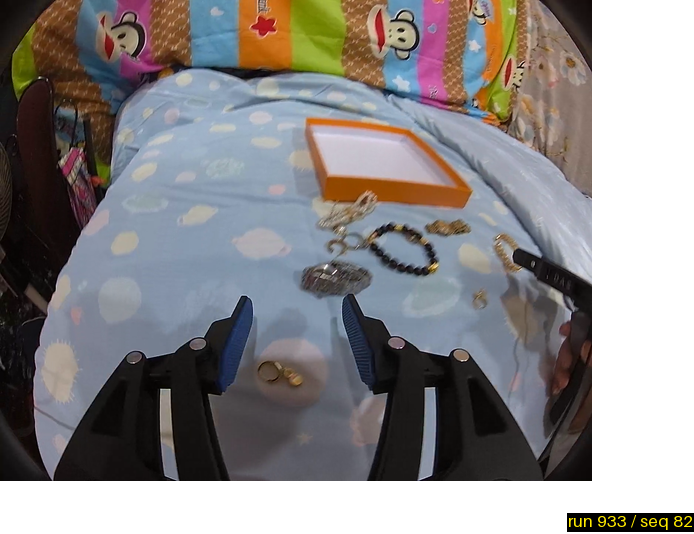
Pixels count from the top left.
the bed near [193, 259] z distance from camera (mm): 182
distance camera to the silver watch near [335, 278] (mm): 165
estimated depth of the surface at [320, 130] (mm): 358
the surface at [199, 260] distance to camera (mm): 182
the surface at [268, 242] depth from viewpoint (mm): 199
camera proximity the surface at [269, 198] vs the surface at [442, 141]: surface at [269, 198]
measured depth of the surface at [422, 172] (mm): 305
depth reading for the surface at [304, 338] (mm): 142
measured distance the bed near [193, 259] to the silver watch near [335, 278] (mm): 120
